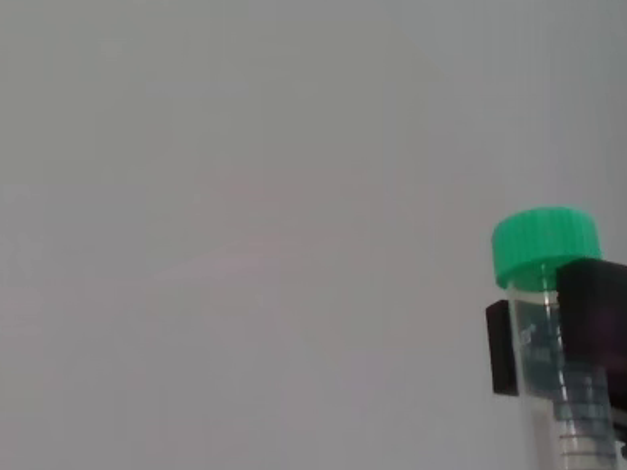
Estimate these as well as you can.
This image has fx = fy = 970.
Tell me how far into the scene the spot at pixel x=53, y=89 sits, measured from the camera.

47.4 centimetres

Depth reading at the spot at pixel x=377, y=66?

60.5 centimetres

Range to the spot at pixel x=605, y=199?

71.5 centimetres

